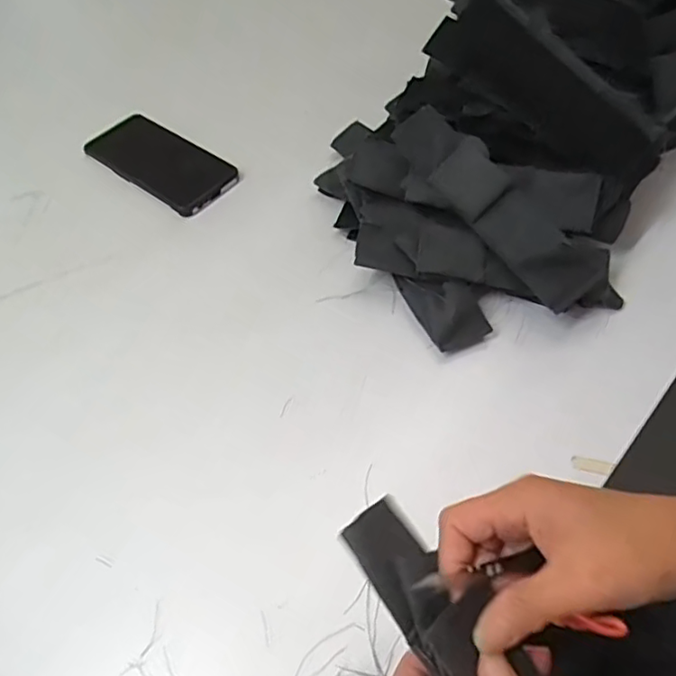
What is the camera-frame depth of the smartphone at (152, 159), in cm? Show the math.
Edge pixels: (107, 129), (216, 199)
Actual span across the line of sight: about 13.5 cm
Span in the image = sqrt((216 - 107)^2 + (199 - 129)^2) = 130 px
Focal length: about 590 px
Depth = focal length * actual span / span in the image = 590 * 13.5 / 130 = 61.3 cm
